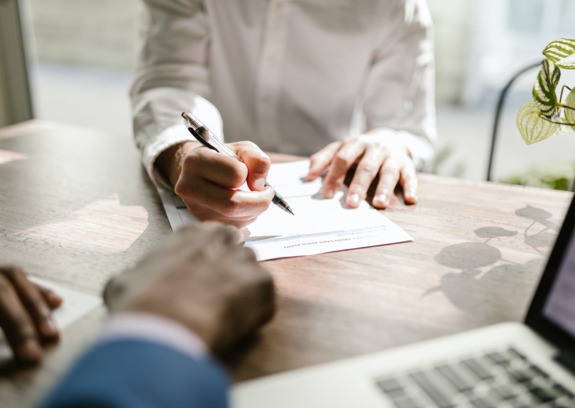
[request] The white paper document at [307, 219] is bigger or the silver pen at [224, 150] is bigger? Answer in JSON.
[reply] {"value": "white paper document"}
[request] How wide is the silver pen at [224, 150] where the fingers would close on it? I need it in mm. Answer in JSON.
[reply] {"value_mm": 9}
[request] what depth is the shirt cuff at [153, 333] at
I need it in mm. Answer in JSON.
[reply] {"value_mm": 394}
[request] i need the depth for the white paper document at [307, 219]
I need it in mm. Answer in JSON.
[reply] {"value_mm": 679}
